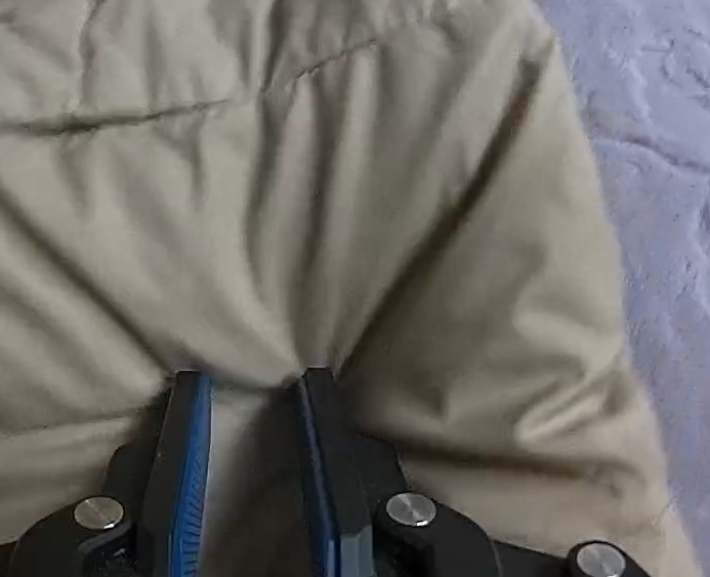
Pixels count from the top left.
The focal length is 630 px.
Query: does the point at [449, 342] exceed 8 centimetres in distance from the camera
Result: Yes.
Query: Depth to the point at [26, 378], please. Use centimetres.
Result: 10.3 centimetres.
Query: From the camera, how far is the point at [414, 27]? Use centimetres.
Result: 10.8 centimetres.
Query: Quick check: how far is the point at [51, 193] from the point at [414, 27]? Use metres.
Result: 0.073 metres.
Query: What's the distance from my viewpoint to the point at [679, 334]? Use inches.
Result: 5.0 inches.
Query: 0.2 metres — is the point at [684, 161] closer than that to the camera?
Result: Yes.
